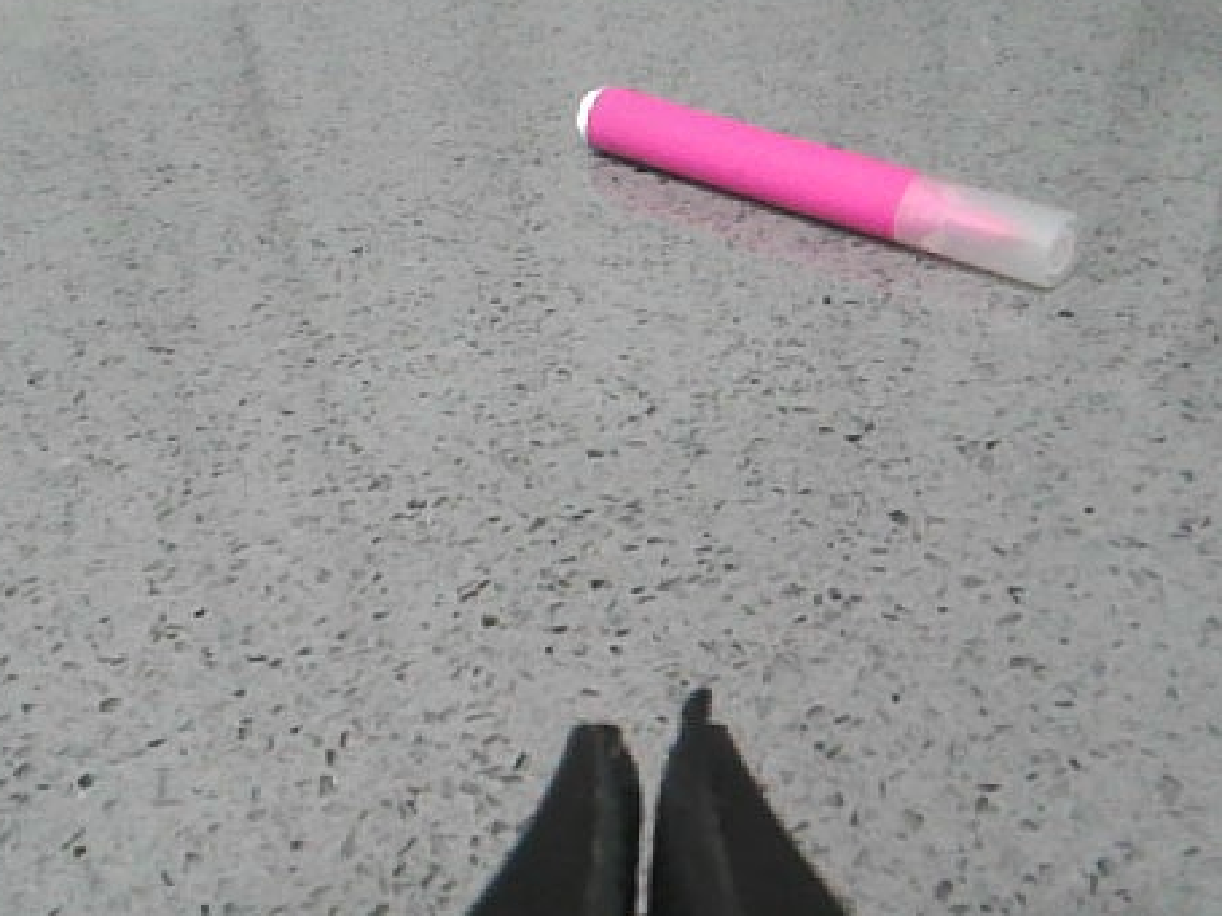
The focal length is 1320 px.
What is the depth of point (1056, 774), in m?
0.168
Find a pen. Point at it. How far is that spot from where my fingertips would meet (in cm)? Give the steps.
Where the fingertips would meet: pixel (644, 820), depth: about 11.6 cm
Pen: pixel (823, 181), depth: about 29.0 cm
Forward = object depth - fingertip depth = 29.0 - 11.6 = 17.4 cm
Right of the fingertips: about 3.9 cm
Down from the fingertips: about -9.0 cm
Straight-line distance = sqrt(forward^2 + right^2 + down^2) = sqrt(17.4^2 + 3.9^2 + (-9.0)^2) = 20.0 cm
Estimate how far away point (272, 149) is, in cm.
35.4
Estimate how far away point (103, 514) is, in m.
0.227
